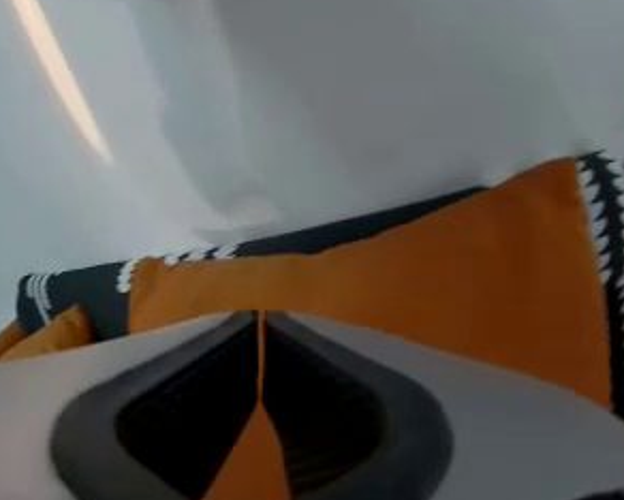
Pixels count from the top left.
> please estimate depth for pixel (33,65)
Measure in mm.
367 mm
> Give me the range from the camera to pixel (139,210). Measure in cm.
51.2 cm
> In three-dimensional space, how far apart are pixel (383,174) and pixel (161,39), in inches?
12.5 in
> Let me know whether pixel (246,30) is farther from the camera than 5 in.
yes
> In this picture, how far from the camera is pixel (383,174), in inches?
14.4 in
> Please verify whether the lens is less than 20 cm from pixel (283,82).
no
